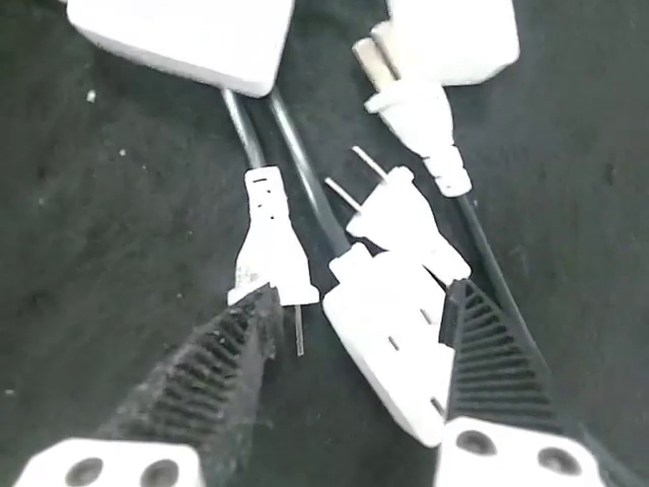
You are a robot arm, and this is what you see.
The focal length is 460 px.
Prompt: please estimate depth for the surface at (349,68)
In centimeters, please. Answer in JSON.
Response: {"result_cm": 14.0}

Prompt: please estimate depth for the surface at (447,149)
In centimeters, please. Answer in JSON.
Response: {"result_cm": 13.4}

Prompt: please estimate depth for the surface at (513,239)
In centimeters, please. Answer in JSON.
Response: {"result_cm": 15.7}

Prompt: please estimate depth for the surface at (441,26)
In centimeters, please. Answer in JSON.
Response: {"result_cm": 12.5}

Prompt: please estimate depth for the surface at (155,426)
In centimeters, please. Answer in JSON.
Response: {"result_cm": 8.3}

Prompt: please estimate depth for the surface at (443,246)
In centimeters, please. Answer in JSON.
Response: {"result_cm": 13.8}

